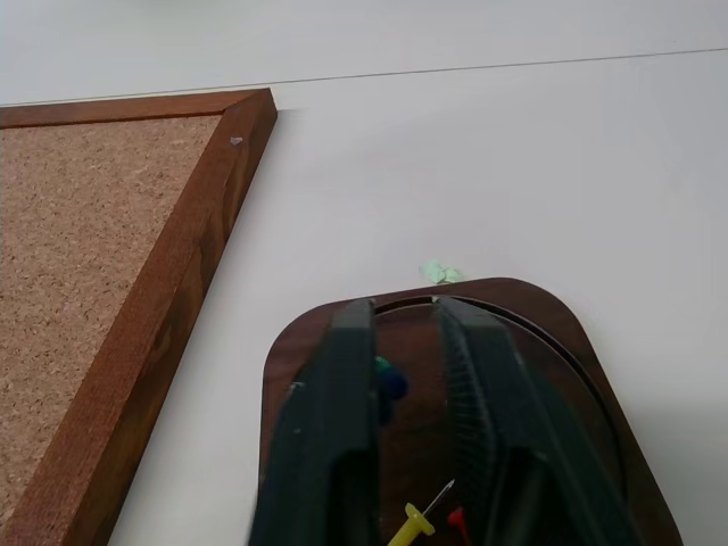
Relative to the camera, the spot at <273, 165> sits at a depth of 20.5 cm.
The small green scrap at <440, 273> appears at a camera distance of 15.7 cm.
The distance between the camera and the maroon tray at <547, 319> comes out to 12.9 cm.
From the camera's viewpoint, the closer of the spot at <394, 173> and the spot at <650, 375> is the spot at <650, 375>.
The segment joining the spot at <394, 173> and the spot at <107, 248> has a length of 11.8 cm.
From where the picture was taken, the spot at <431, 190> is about 18.4 cm away.
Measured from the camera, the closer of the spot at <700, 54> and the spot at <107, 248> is the spot at <107, 248>.
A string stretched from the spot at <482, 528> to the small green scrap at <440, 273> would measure 10.0 cm.
